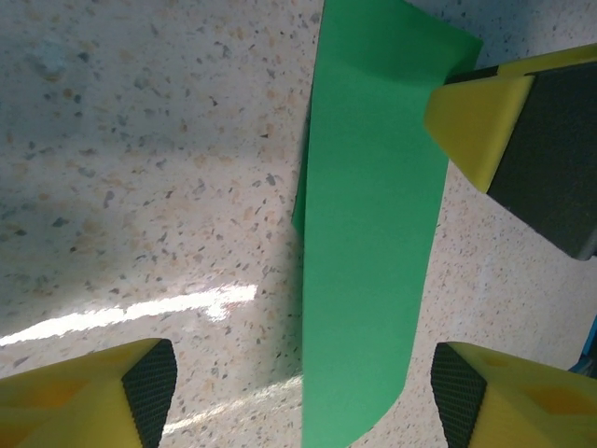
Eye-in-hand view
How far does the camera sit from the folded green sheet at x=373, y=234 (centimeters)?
17.4 centimeters.

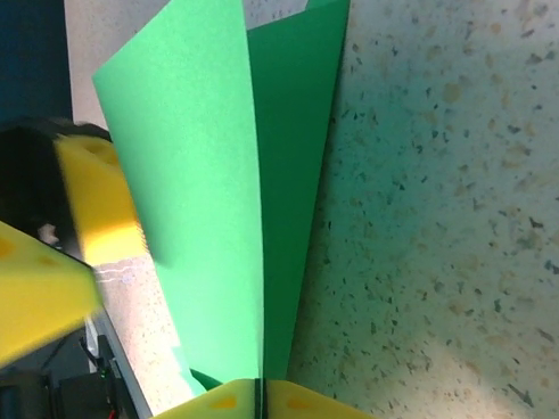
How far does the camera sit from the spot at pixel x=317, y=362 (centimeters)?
14.9 centimeters.

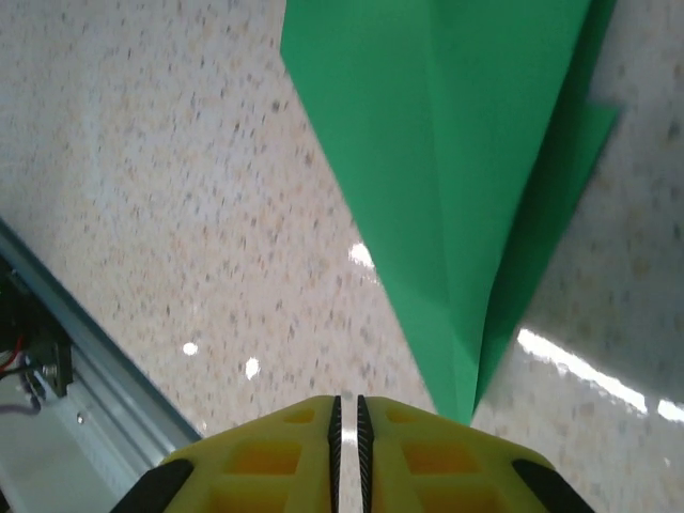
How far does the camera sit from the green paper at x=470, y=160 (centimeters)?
11.1 centimeters.

